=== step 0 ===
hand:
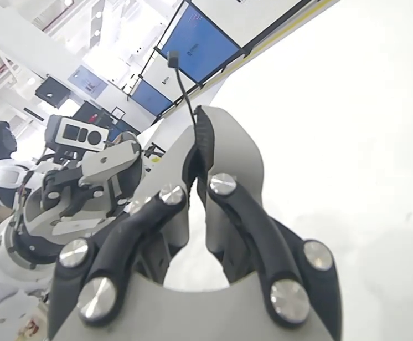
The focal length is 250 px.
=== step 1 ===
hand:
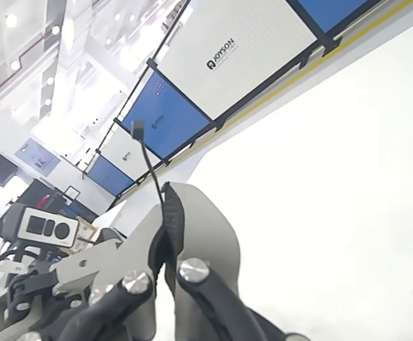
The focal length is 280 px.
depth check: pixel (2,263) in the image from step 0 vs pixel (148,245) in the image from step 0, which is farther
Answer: pixel (2,263) in the image from step 0
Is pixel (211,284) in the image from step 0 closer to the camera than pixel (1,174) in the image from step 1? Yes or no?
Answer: yes
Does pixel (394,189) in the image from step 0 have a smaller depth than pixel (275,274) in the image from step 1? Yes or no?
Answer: yes
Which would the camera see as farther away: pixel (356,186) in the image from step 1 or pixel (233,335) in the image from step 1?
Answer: pixel (356,186) in the image from step 1
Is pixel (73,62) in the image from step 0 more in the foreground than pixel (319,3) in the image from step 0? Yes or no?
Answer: no
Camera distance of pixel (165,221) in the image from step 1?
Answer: 113 millimeters
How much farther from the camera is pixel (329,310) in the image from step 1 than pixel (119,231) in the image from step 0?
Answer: 134 millimeters
